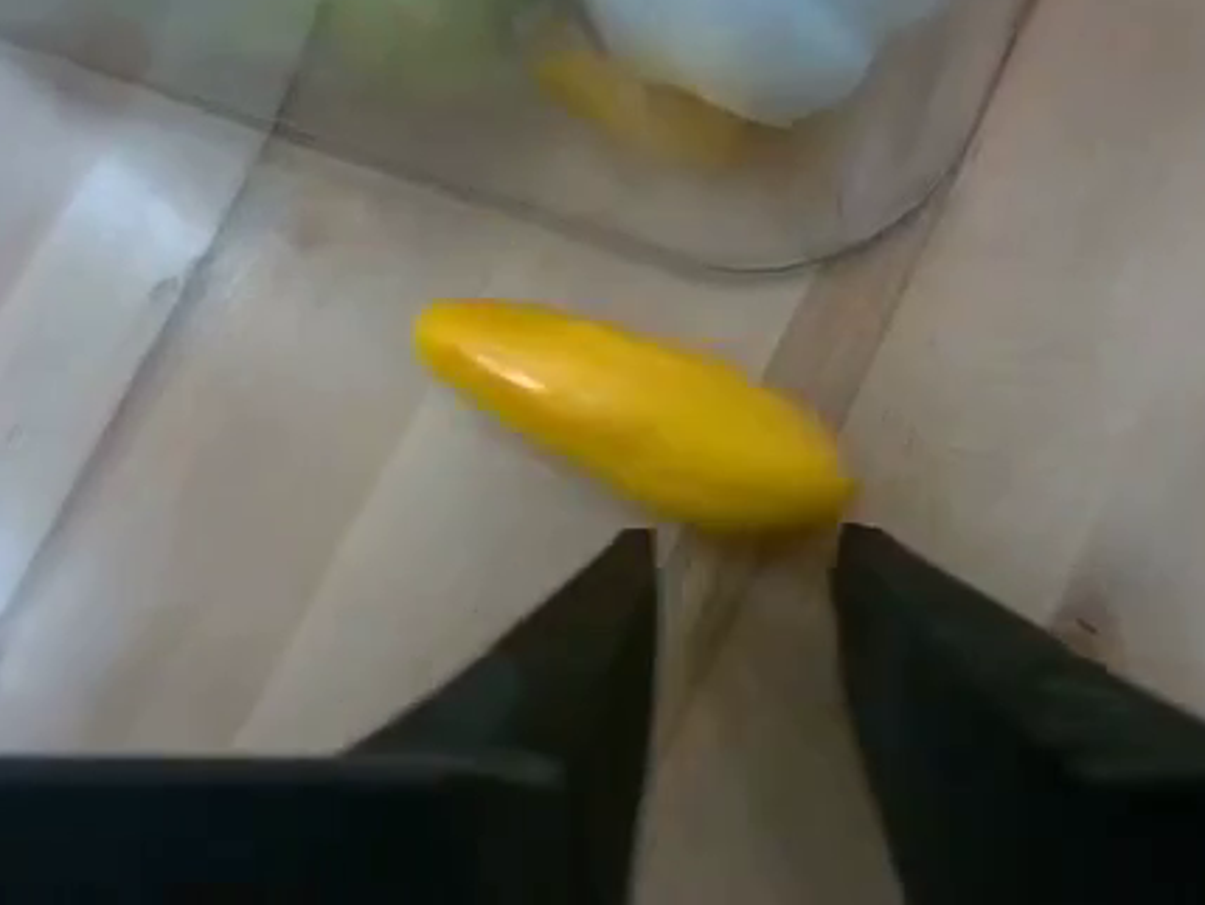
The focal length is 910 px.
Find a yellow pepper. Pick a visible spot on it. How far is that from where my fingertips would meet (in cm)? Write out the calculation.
Where the fingertips would meet: pixel (750, 567), depth ≈ 11.0 cm
Yellow pepper: pixel (633, 420), depth ≈ 10.6 cm
Forward = object depth - fingertip depth = 10.6 - 11.0 = -0.4 cm
Right of the fingertips ≈ -1.4 cm
Down from the fingertips ≈ -1.8 cm
Total distance = √(forward² + right² + down²) = √((-0.4)² + (-1.4)² + (-1.8)²) = 2.3 cm
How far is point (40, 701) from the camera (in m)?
0.135
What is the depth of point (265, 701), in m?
0.126
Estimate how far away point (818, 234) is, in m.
0.122
